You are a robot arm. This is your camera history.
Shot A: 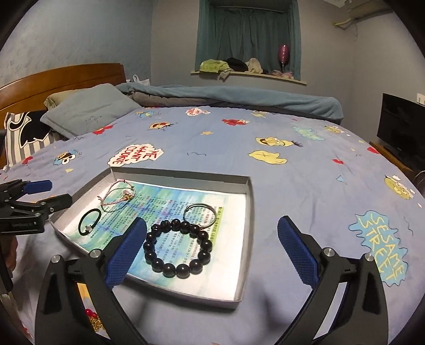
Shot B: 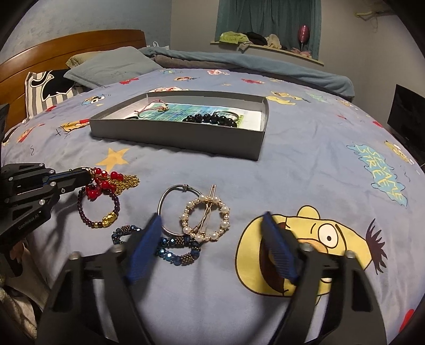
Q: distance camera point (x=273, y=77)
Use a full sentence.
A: In this image, the depth of point (x=273, y=77) is roughly 97.4 cm.
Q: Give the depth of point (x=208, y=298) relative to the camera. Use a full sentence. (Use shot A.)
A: The estimated depth of point (x=208, y=298) from the camera is 10.1 cm.
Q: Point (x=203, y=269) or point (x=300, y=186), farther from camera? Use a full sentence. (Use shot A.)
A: Given point (x=203, y=269) and point (x=300, y=186), the farther one from the lens is point (x=300, y=186).
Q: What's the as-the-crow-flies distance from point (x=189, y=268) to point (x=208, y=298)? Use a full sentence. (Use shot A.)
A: A string stretched from point (x=189, y=268) to point (x=208, y=298) would measure 5.5 cm.
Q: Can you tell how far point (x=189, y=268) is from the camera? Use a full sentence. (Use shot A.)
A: The camera sees point (x=189, y=268) at a depth of 15.1 cm.
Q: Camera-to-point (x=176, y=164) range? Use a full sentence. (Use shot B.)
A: Relative to the camera, point (x=176, y=164) sits at a depth of 17.5 cm.
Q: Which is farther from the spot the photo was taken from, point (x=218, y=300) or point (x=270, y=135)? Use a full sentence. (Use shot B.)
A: Checking point (x=218, y=300) against point (x=270, y=135), the farther from the camera turns out to be point (x=270, y=135).
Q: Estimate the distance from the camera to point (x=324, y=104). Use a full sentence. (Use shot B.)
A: Along the camera's viewing axis, point (x=324, y=104) is 49.1 cm out.
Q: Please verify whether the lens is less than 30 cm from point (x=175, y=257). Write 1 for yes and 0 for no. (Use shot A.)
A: 1
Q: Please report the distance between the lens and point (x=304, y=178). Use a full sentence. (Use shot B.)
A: The camera sees point (x=304, y=178) at a depth of 15.2 cm.
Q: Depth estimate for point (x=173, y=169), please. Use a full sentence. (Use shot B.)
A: The distance between the camera and point (x=173, y=169) comes out to 17.0 cm.
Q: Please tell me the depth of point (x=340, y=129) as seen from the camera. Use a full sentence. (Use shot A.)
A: Relative to the camera, point (x=340, y=129) sits at a depth of 72.9 cm.
